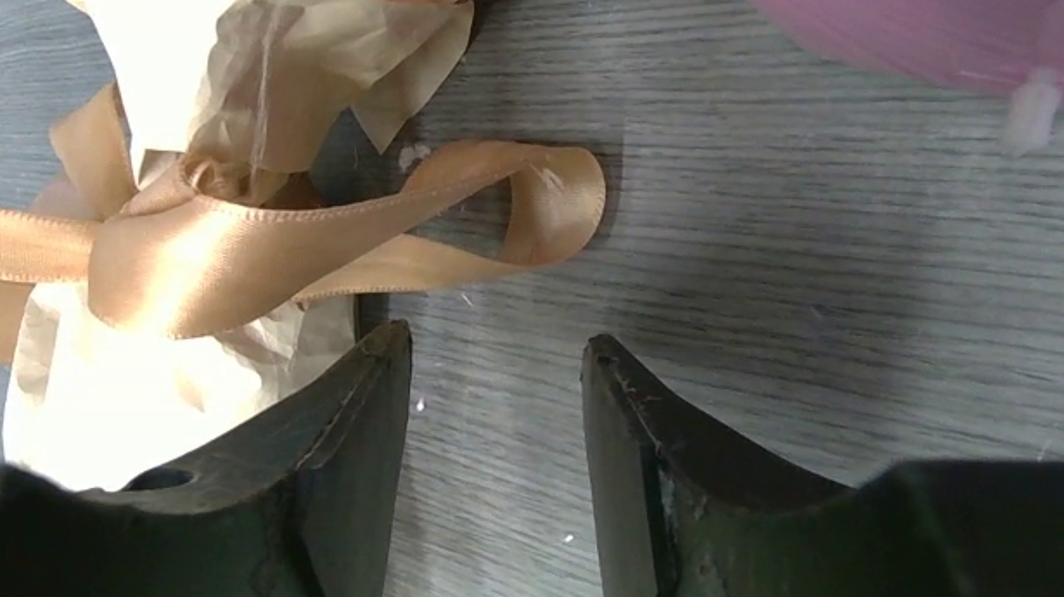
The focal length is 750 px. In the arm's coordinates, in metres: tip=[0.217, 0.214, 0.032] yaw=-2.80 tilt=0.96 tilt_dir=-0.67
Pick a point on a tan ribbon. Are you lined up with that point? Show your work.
Tan ribbon: pixel (194, 262)
Where the gripper would land if lowered vertically: (548, 334)
Gap right in the picture ≈ -0.008 m
Gap up in the picture ≈ 0.022 m
Picture right, in the arm's axes = (cos(yaw), sin(yaw)) = (cos(-2.80), sin(-2.80)) = (-0.942, -0.335)
Picture up, in the arm's axes = (-sin(yaw), cos(yaw)) = (0.335, -0.942)
Move = gap right × picture right + gap up × picture up = -0.008 × (-0.942, -0.335) + 0.022 × (0.335, -0.942) = (0.015, -0.018) m
Goal = tip + move = (0.217, 0.214) + (0.015, -0.018) = (0.232, 0.196) m
Distance to move = √(0.015² + (-0.018)²) = 0.023 m
Lined up (within 0.02 m)? 0.023 ≥ 0.02, so no
